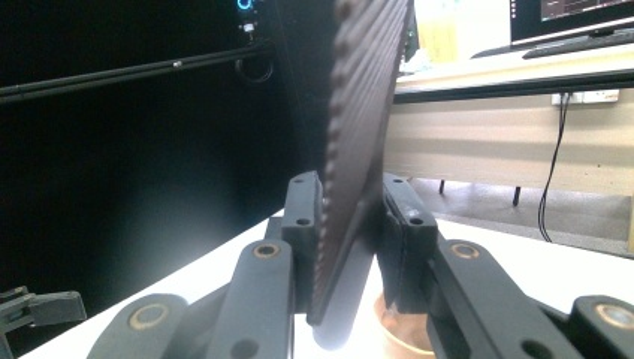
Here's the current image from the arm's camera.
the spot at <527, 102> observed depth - 120.1 centimetres
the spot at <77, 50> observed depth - 105.5 centimetres
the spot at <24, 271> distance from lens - 101.7 centimetres
